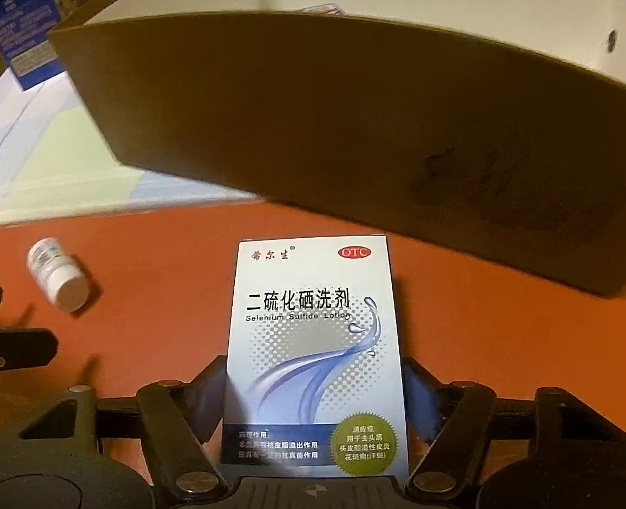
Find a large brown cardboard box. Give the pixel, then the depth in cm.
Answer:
[370, 126], 16.1 cm

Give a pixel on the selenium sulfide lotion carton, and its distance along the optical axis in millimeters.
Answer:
(313,348), 124 millimeters

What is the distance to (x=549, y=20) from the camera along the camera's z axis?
10.54 inches

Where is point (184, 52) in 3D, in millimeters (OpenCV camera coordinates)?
(-58, -91, 161)

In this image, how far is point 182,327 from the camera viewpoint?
20.0 centimetres

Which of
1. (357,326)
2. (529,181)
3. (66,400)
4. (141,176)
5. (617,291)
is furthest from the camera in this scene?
(141,176)

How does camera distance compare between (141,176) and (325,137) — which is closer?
(325,137)

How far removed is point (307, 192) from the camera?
21.8 cm

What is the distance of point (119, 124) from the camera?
23.0 cm

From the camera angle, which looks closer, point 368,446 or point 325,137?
point 368,446

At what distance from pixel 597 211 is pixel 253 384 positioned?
0.502ft

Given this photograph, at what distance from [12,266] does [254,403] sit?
238 millimetres

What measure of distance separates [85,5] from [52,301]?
0.187 m

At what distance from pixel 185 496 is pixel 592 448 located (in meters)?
0.072

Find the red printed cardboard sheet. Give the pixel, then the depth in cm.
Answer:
(533, 327), 18.0 cm

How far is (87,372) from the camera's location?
7.45 inches

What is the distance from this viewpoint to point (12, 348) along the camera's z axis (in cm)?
14.1

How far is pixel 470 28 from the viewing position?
314mm

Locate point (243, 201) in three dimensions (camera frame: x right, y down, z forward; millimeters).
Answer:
(-42, -32, 242)

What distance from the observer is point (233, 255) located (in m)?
0.222
